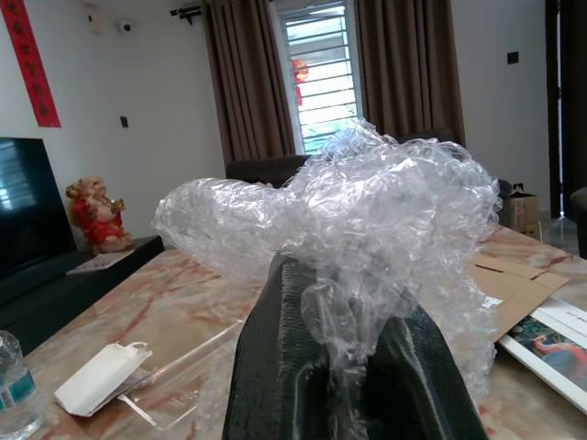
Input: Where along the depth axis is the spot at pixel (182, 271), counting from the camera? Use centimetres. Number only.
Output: 87.8
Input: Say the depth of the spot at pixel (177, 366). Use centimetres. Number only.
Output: 46.4
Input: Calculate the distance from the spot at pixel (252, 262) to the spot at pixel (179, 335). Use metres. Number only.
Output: 0.502
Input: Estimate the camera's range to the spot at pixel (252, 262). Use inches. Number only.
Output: 4.2
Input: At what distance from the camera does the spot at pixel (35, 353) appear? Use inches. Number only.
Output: 23.2
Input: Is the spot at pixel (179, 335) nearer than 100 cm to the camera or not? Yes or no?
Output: yes
